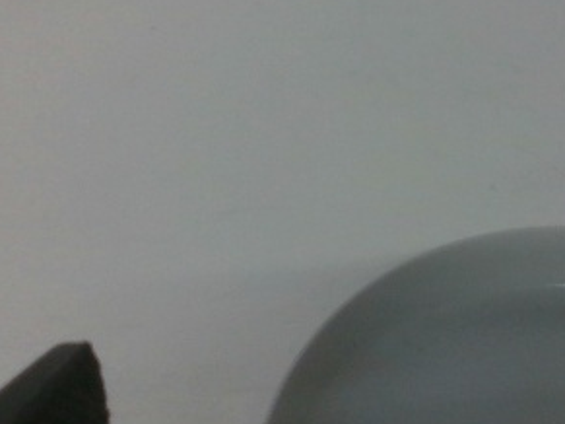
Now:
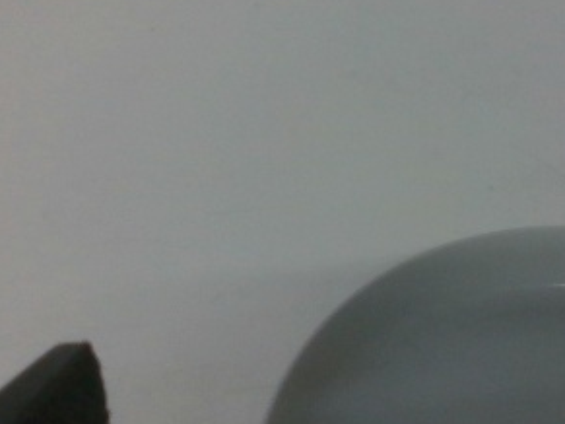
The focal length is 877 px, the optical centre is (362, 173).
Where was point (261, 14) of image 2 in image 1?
[261, 13]
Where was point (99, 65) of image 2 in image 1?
[100, 63]
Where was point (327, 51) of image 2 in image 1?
[327, 50]
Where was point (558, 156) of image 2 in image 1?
[559, 155]
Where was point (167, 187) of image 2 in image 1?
[168, 187]
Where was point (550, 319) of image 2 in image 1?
[552, 320]
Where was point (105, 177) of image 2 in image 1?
[106, 177]
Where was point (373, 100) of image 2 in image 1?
[374, 99]
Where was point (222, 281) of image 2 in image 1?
[223, 280]
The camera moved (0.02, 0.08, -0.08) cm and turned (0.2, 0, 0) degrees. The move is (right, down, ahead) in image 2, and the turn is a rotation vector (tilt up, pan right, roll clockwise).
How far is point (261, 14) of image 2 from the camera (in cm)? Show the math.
In image 1: (261, 13)
Lens distortion: small
Corrected for the turn = (261, 13) rotated by (-0.2, 0, 0) degrees = (261, 16)
Parallax in y = 16 - 14 = 2 px, too small to triangulate
Depth by eye ≈ 42.4 cm
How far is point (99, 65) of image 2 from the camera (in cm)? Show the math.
In image 1: (100, 63)
Lens distortion: small
Corrected for the turn = (100, 63) rotated by (-0.2, 0, 0) degrees = (100, 66)
Parallax in x = 100 - 99 = 1 px, too small to triangulate
Depth by eye ≈ 39.3 cm
